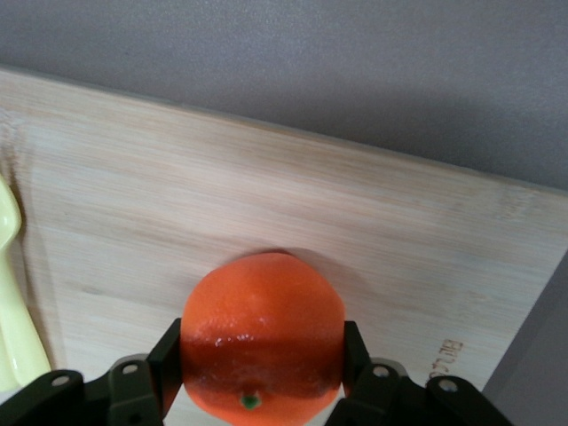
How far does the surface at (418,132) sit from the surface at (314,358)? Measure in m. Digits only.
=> 0.105
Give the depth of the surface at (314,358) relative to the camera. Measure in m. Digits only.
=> 0.128
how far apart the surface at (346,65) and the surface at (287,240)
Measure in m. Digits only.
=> 0.082
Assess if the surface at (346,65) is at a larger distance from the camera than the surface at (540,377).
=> no
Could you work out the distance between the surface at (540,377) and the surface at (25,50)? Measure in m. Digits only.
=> 0.314
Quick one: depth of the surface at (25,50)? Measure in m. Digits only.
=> 0.155
